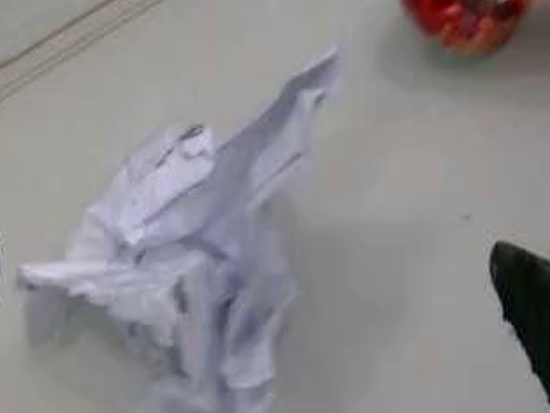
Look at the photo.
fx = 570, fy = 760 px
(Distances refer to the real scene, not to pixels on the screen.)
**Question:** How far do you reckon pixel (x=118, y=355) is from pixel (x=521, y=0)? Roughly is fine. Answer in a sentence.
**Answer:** I get 8 in.

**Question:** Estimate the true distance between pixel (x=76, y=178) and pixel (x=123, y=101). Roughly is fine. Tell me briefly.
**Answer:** Close to 2 in.

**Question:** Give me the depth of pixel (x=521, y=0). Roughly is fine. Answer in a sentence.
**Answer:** It's roughly 10 in from the lens.

